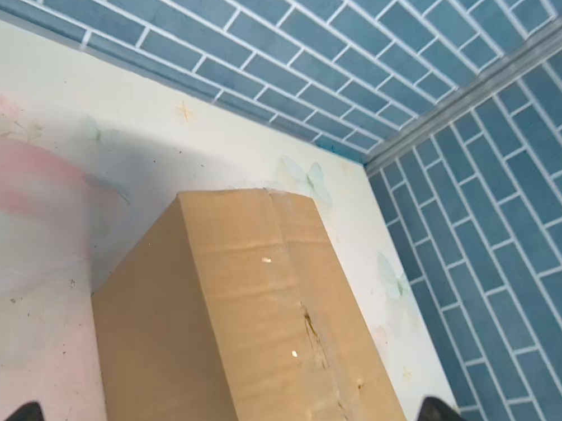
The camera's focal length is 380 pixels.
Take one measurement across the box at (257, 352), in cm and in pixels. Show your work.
Real size: about 20.7 cm
Edges: (102, 374), (370, 337)
Apparent size = sqrt((370 - 102)^2 + (374 - 337)^2) = 271 px
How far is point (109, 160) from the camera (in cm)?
42.2
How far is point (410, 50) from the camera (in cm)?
62.6
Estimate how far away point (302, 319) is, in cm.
23.4
